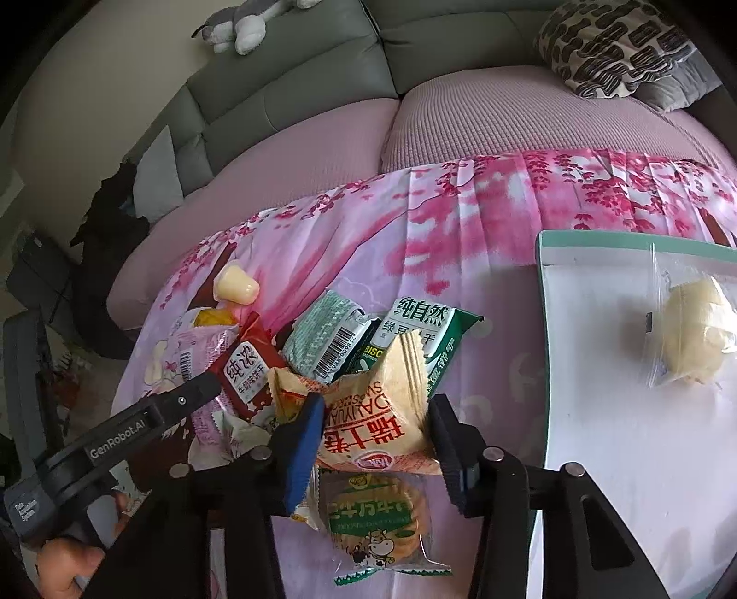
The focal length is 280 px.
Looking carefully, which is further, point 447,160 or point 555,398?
point 447,160

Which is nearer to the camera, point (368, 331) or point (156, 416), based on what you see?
point (156, 416)

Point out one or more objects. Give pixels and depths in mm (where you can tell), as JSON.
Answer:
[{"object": "round biscuit packet", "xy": [373, 515], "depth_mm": 116}, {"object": "red milk-biscuit packet", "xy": [243, 373], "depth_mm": 166}, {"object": "white box", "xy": [599, 368], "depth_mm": 120}, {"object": "dark green mung-bean biscuit packet", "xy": [424, 332]}, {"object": "pale green barcode packet", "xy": [322, 341], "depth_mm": 178}, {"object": "beige Swiss-roll packet", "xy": [378, 414], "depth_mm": 101}]

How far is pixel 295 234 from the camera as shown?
296 mm

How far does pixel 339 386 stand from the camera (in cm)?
11.7

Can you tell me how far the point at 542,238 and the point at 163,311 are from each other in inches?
19.01

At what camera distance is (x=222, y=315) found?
220 millimetres

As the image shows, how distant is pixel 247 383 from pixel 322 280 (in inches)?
4.48

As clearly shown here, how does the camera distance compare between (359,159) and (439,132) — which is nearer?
(439,132)

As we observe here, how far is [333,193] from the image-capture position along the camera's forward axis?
0.32 meters

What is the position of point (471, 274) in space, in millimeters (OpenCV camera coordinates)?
(67, -35, 185)

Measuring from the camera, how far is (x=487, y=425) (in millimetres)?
136

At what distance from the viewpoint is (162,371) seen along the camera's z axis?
0.903 feet

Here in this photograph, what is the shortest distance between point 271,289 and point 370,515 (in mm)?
221

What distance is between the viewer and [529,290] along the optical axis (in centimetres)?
16.3

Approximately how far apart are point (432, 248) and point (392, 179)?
0.13 metres

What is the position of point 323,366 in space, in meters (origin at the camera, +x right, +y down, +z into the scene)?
(-0.030, 0.025, 0.170)

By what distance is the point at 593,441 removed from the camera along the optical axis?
4.09 inches
